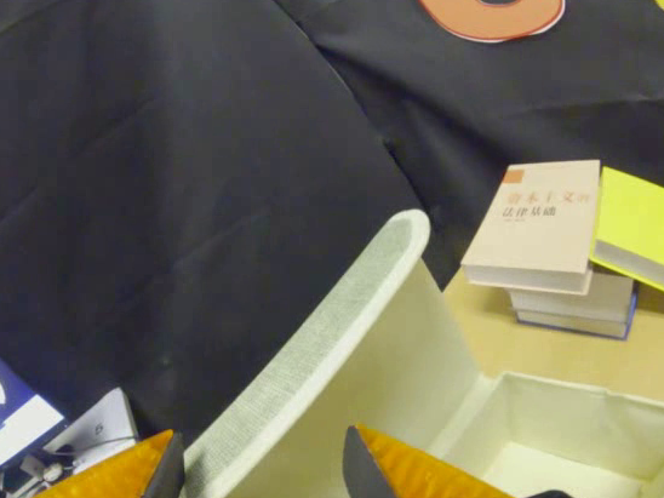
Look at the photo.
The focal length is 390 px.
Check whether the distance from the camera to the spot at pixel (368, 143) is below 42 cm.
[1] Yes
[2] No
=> 2
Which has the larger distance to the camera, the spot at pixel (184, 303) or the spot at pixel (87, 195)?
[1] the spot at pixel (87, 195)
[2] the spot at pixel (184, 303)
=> 2
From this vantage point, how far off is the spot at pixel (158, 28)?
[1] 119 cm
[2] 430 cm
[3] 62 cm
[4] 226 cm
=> 3
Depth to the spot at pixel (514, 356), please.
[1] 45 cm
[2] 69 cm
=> 1
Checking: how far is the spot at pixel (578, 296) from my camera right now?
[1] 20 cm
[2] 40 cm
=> 2
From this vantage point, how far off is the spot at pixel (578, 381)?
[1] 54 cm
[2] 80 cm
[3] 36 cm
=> 3
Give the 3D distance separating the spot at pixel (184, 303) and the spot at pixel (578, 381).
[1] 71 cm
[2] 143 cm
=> 1
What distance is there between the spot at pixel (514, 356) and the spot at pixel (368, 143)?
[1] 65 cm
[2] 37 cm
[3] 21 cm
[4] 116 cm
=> 1
